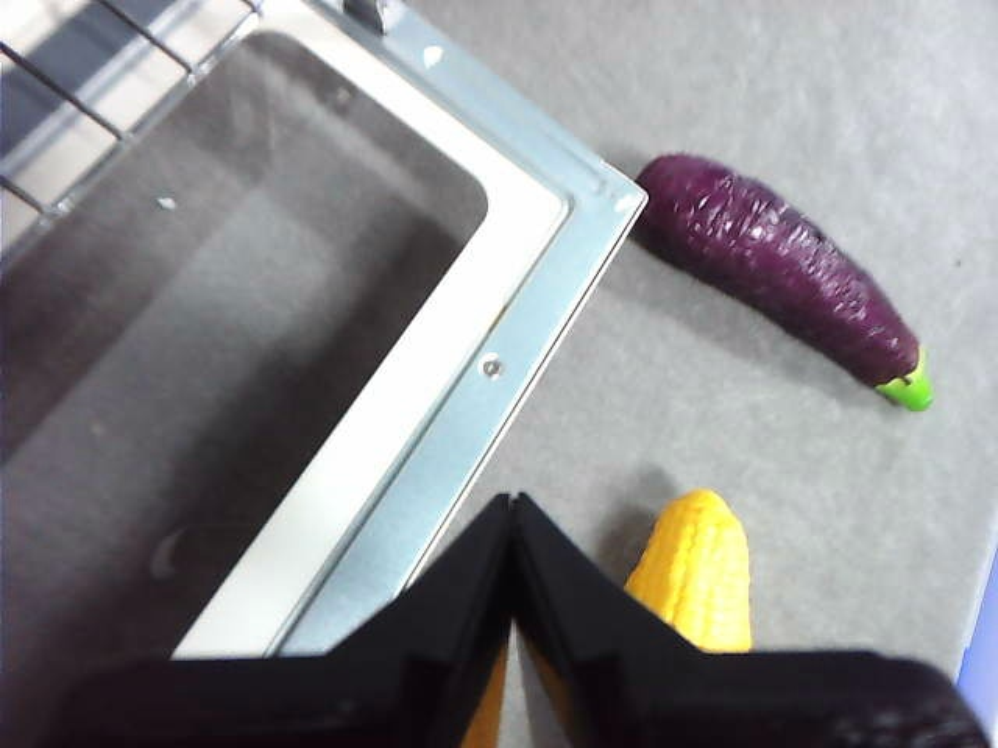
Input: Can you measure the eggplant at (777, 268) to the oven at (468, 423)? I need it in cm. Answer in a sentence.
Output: The vector from the eggplant at (777, 268) to the oven at (468, 423) has a length of 15.4cm.
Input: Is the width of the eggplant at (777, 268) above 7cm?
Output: nope
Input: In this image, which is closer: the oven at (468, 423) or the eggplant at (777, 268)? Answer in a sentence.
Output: Weighing the oven at (468, 423) against the eggplant at (777, 268) for camera distance, the nearer is the oven.
